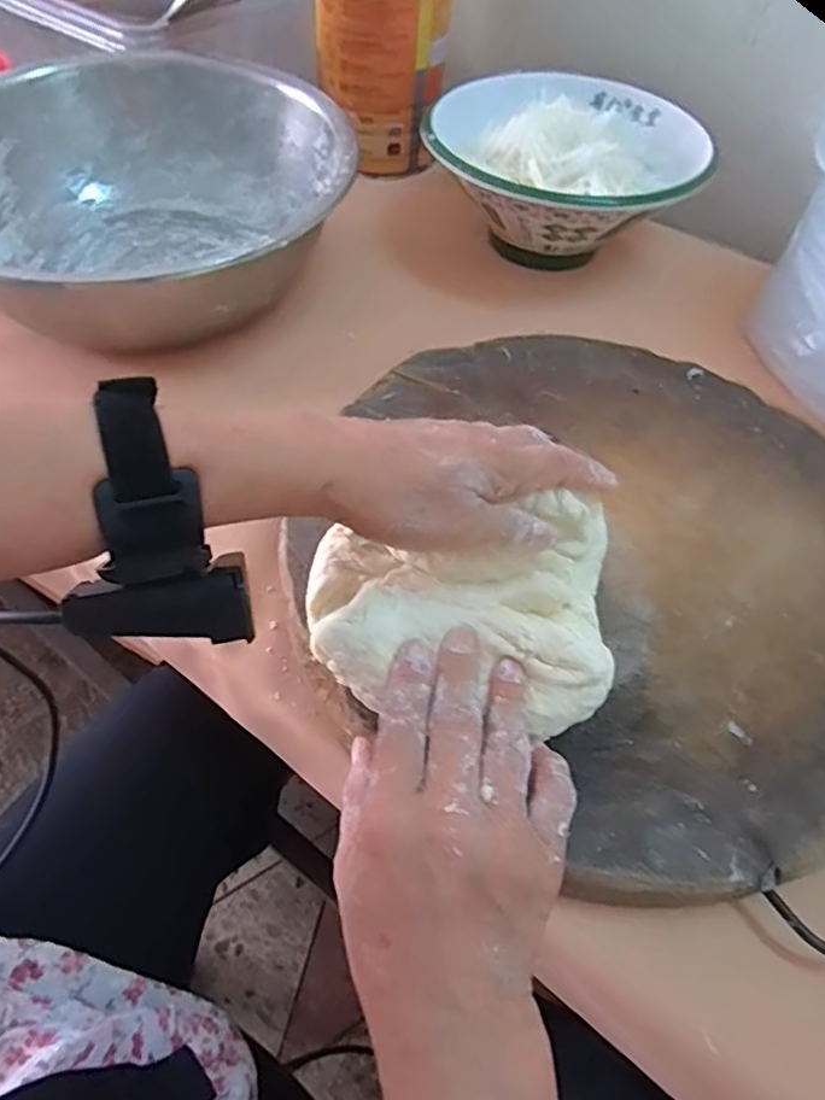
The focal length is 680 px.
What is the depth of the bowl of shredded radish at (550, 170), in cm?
60.4
